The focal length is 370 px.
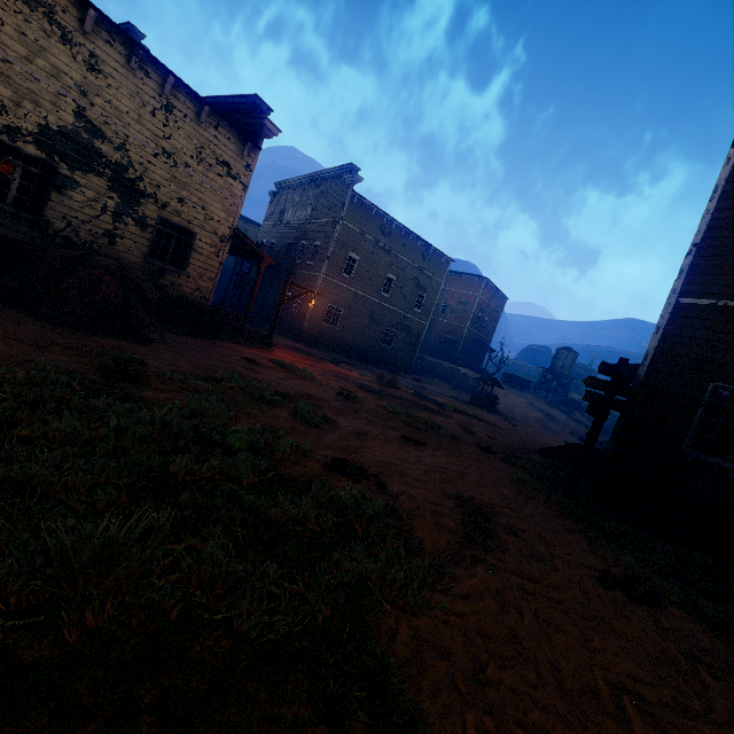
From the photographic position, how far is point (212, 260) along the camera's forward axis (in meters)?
13.7

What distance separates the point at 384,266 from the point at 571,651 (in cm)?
2783

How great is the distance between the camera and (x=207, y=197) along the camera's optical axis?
12750 mm

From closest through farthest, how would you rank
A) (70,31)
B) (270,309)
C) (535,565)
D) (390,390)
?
(535,565) < (70,31) < (390,390) < (270,309)

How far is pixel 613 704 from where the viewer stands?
2.53 metres

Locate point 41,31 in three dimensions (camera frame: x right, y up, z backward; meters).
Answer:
(-7.43, 7.67, -8.39)

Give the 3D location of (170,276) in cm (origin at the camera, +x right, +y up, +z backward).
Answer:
(-677, 310, -1262)

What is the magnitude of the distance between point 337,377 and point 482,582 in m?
11.6

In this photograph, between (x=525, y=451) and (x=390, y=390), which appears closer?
(x=525, y=451)

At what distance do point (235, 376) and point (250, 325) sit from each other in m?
18.7

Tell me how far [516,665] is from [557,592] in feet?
5.15

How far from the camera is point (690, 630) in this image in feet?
12.8

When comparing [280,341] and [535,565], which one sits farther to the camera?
[280,341]

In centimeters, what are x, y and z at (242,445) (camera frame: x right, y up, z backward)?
(-146, -92, -432)

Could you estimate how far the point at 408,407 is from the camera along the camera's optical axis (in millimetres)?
13547

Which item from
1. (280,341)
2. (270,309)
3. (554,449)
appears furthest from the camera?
(270,309)

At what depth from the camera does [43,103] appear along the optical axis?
28.8ft

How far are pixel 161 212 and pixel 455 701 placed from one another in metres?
13.7

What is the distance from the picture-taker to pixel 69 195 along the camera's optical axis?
9734mm

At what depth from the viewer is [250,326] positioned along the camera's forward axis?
25047 mm

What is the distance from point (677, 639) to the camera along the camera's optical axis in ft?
12.0

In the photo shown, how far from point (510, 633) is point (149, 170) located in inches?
543

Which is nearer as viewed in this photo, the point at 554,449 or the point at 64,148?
the point at 64,148
